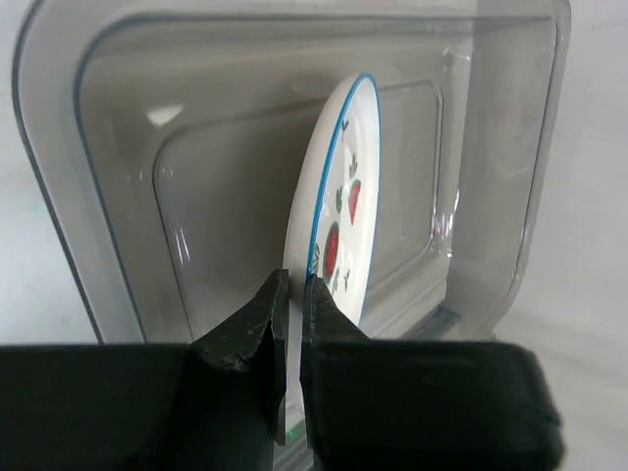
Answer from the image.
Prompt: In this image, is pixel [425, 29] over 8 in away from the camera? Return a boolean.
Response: True

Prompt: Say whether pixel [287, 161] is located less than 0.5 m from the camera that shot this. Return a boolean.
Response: True

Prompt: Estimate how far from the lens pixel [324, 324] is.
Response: 92 mm.

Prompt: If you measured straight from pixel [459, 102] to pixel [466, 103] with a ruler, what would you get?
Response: 14 mm.

